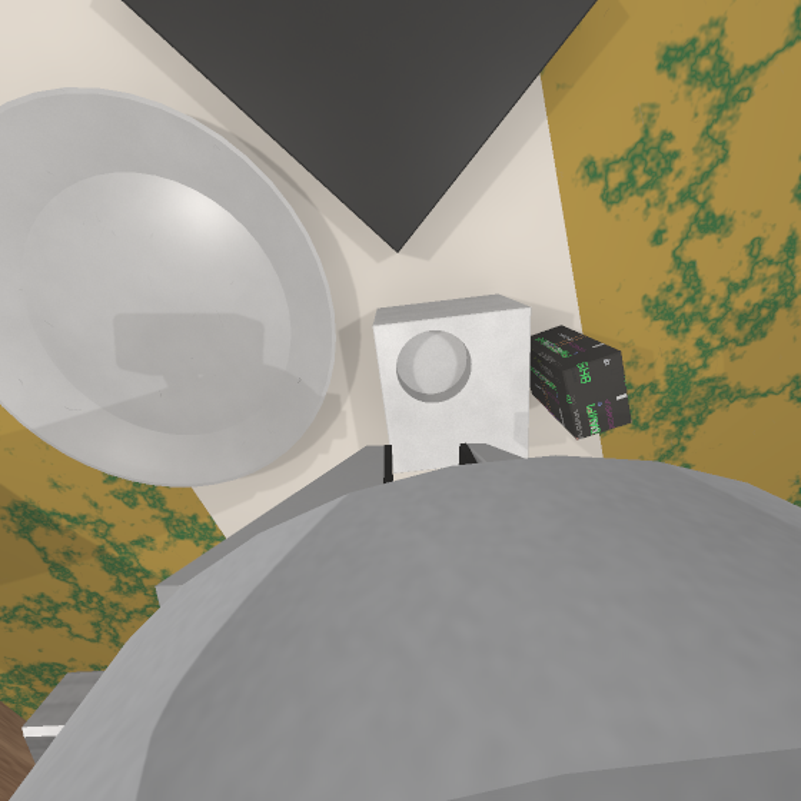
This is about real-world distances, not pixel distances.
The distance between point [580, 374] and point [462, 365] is 54 millimeters.
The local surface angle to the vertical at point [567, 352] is 0°.
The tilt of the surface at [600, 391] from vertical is 90°.
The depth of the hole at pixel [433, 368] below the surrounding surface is 12 millimeters.
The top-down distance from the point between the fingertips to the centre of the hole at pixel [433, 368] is 11 millimeters.
